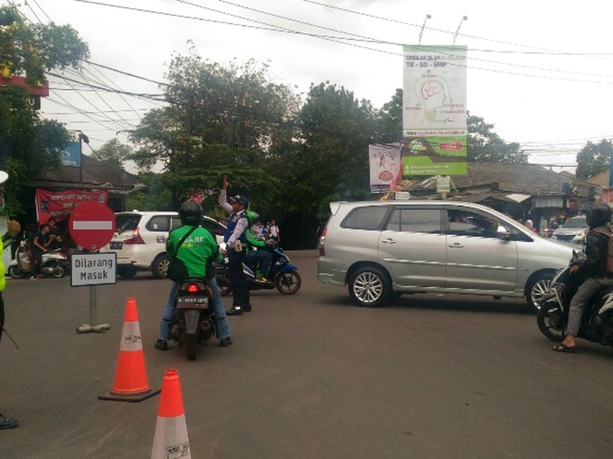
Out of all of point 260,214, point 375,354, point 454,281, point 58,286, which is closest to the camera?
point 375,354

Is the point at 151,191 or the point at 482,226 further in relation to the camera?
the point at 151,191

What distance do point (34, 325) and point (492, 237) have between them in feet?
23.7

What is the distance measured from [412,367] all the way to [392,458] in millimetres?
2768

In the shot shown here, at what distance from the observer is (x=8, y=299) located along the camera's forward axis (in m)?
13.8

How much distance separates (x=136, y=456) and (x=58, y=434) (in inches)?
33.7

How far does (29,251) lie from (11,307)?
23.2 feet

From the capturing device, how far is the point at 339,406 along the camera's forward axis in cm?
592

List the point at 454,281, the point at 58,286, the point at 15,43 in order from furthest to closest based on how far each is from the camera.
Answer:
the point at 15,43 > the point at 58,286 > the point at 454,281

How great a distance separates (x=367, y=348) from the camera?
8415 millimetres

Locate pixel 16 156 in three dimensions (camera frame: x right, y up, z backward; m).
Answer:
(-9.16, 2.31, -22.30)

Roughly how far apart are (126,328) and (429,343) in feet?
13.4

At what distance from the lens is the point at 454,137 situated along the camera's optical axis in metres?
26.5

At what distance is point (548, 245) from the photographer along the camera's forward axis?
11.3 metres

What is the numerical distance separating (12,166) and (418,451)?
62.7 feet

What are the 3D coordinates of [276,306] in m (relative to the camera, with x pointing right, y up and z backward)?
(-0.53, -1.33, -12.25)

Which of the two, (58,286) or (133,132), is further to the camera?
(133,132)

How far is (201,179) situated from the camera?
26.7 meters

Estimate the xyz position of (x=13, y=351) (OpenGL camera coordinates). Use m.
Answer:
(-3.45, -1.44, -8.31)

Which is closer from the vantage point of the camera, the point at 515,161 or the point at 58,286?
the point at 58,286

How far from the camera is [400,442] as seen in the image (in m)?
5.05

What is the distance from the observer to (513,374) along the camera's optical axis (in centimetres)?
724

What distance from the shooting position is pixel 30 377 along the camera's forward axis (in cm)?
698
